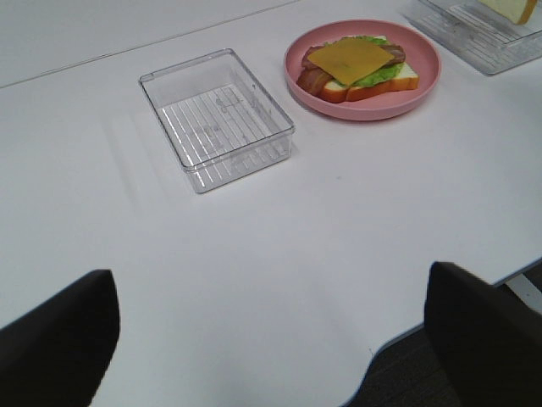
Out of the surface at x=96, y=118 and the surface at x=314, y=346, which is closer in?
The surface at x=314, y=346
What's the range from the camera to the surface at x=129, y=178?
Approx. 19.4 inches
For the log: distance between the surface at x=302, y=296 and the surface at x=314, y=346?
Approx. 1.8 inches
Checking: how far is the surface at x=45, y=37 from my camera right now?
Approx. 28.0 inches
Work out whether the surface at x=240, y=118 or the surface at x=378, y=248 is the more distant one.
The surface at x=240, y=118
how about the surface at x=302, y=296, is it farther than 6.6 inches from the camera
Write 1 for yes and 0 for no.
1
